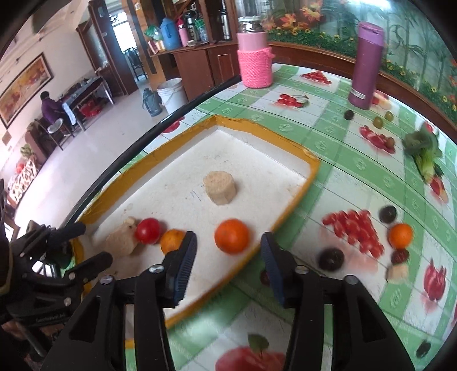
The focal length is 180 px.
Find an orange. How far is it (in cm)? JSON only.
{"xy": [232, 232], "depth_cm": 15.6}
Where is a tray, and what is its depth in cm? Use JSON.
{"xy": [273, 171], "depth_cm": 22.1}
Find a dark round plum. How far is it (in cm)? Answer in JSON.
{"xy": [330, 260], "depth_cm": 13.5}
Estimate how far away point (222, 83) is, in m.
0.394
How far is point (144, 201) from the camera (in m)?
0.227
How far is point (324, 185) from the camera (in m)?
0.200
